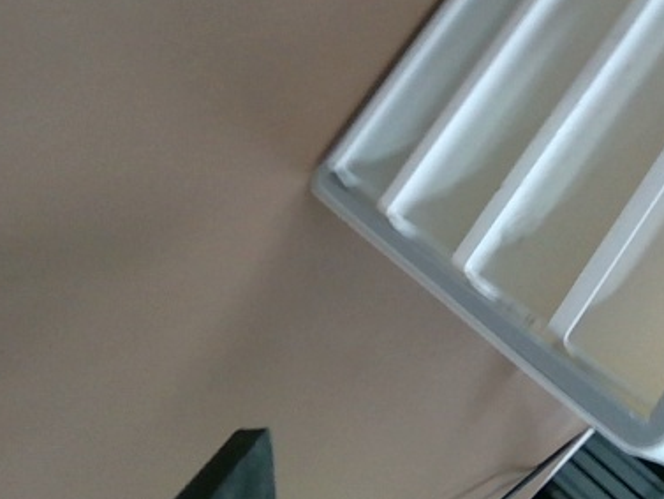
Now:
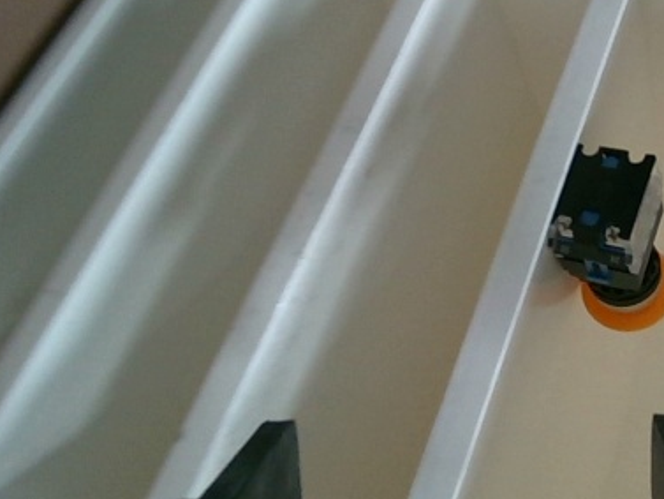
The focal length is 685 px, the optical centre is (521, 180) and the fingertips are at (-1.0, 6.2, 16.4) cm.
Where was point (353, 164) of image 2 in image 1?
[615, 60]
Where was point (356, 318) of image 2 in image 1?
[604, 157]
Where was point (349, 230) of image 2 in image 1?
[610, 101]
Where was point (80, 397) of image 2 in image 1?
[450, 176]
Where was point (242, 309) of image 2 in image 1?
[539, 133]
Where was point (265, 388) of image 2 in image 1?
[545, 181]
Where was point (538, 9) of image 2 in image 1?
out of view
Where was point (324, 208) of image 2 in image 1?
[593, 83]
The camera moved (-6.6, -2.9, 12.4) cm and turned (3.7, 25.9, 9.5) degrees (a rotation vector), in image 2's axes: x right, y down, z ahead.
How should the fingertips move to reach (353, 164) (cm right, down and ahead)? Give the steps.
Same point in image 1: (615, 60)
Lens distortion: small
Without the rotation = (615, 60) rotated by (-3.7, -25.9, -9.5) degrees = (280, 113)
Parallax in x = 280 - 353 = -73 px
Pixels from centre = 280 - 521 = -241 px
Depth = (focal length * move right - pixels from centre * move ahead) / parallax = (685 * (-6.6) - (-241) * 12.4) / (-73) = (-4521 - (-2988.4)) / (-73) = -1532.6 / (-73) = 21.0 cm
Right of the camera = (x - centre x) * depth / focal length = (353 - 521) * 21.0 / 685 = -5.2 cm
Down from the camera = (y - centre y) * depth / focal length = (164 - 180) * 21.0 / 685 = -0.5 cm
From the fingertips = (right, down, depth) - fingertips = (-5.2, -0.5, 21.0) - (-1.0, 6.2, 16.4) = (-4.2, -6.7, 4.6) cm
If I closed now, would that point be between the fingertips? no
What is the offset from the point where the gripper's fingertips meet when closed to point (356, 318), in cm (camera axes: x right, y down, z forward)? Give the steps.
Same point in image 1: (604, 157)
Lens distortion: small
Without the rotation = (604, 157) rotated by (-3.7, -25.9, -9.5) degrees = (285, 215)
Parallax in y = 215 - 318 = -103 px
Pixels from centre = 215 - 180 = 35 px
Depth = (focal length * move down - pixels from centre * move ahead) / parallax = (685 * (-2.9) - 35 * 12.4) / (-103) = (-1986.5 - 434) / (-103) = -2420.5 / (-103) = 23.5 cm
Right of the camera = (x - centre x) * depth / focal length = (356 - 521) * 23.5 / 685 = -5.7 cm
Down from the camera = (y - centre y) * depth / focal length = (318 - 180) * 23.5 / 685 = 4.7 cm
From the fingertips = (right, down, depth) - fingertips = (-5.7, 4.7, 23.5) - (-1.0, 6.2, 16.4) = (-4.7, -1.5, 7.1) cm
If I closed now, would that point be between the fingertips? no
